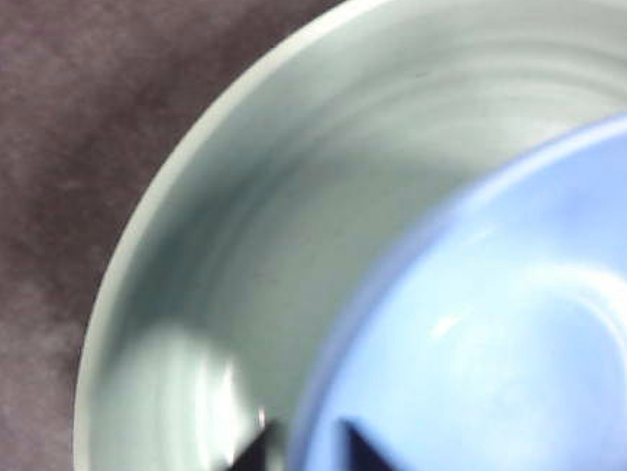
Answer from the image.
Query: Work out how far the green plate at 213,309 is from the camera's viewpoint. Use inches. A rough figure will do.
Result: Looks like 6 in.
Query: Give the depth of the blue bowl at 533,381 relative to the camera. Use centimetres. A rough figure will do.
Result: Roughly 18 cm from the viewpoint.
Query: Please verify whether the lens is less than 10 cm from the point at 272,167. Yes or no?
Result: No
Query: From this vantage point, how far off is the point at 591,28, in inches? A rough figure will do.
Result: It's roughly 7 in from the lens.
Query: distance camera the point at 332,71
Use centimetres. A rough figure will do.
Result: I'd say 16 cm.
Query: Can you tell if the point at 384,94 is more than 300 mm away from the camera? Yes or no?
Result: No
